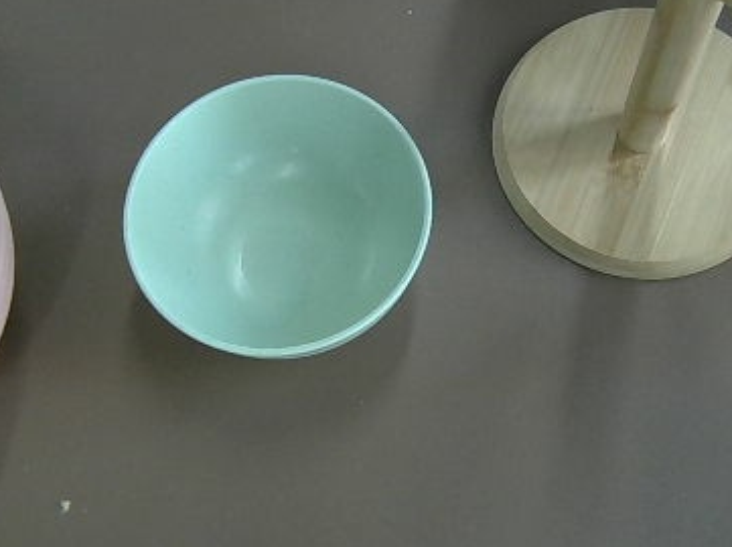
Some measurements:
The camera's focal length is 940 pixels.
Is the spot at pixel [55, 543] more distant from the camera than 0.19 m? True or false?
=> true
please estimate depth for the spot at pixel [568, 471]
Round it.
=> approx. 0.42 m
What's the camera depth reading for the spot at pixel [147, 242]? Round it.
=> approx. 0.42 m
camera to the spot at pixel [534, 219] distance pls
Round it.
=> approx. 0.46 m
Checking: how far is the spot at pixel [163, 29] from my camera right now? Round it.
=> approx. 0.52 m
In this picture, how far from the camera is the spot at pixel [692, 371]? Round it.
=> approx. 0.43 m
